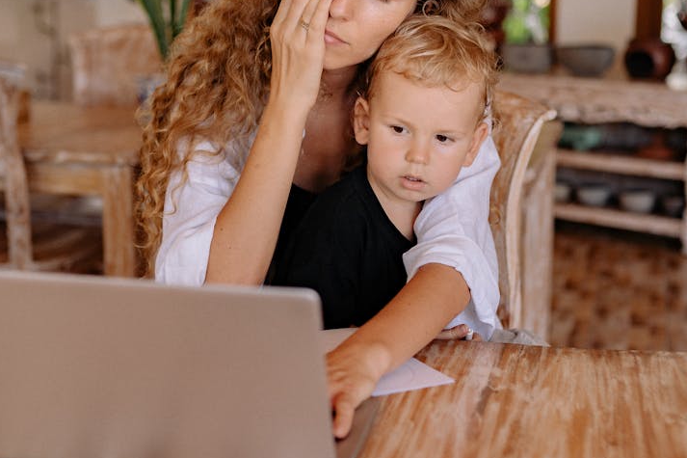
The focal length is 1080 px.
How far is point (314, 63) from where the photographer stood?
1318 millimetres

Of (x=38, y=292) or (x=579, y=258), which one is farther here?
(x=579, y=258)

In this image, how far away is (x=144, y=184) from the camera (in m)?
1.49

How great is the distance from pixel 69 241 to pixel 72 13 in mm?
3451

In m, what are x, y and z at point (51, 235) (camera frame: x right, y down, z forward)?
(-0.77, 0.02, 2.85)

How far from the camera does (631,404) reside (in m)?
0.95

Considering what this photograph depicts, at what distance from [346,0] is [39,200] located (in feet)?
6.79

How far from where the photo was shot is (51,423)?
814 mm

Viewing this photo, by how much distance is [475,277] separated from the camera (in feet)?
4.13

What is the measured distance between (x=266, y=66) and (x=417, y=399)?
0.69 meters

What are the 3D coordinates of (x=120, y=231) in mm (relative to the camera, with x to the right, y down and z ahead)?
(-521, 7, 2542)

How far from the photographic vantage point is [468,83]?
133cm

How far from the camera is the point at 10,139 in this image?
8.18 ft

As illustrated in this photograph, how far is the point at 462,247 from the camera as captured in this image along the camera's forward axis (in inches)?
50.3

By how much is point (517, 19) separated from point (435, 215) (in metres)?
3.93

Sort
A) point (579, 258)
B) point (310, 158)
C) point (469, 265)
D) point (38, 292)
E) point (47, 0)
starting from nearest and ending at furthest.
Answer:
1. point (38, 292)
2. point (469, 265)
3. point (310, 158)
4. point (579, 258)
5. point (47, 0)

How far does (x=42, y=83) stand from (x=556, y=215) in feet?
9.79

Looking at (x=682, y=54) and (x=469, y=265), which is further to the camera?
(x=682, y=54)

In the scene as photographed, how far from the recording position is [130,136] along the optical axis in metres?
2.78

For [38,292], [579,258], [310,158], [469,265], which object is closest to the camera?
[38,292]

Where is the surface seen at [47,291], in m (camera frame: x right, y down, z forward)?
(-0.20, 0.04, 0.74)

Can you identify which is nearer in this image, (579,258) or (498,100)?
(498,100)

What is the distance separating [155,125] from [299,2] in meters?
0.31
